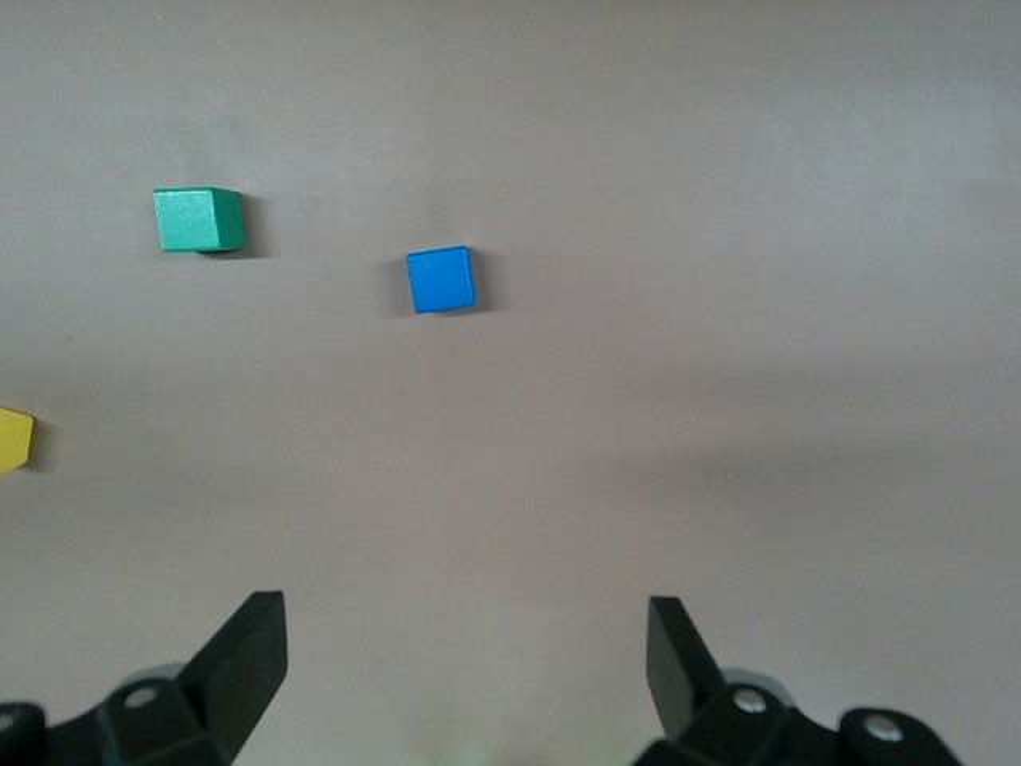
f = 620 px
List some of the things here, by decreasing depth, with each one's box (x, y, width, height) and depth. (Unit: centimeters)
- yellow block: [0, 409, 34, 65]; 56.3 cm
- blue cube: [407, 246, 68, 67]; 50.4 cm
- green cube: [153, 187, 93, 65]; 49.3 cm

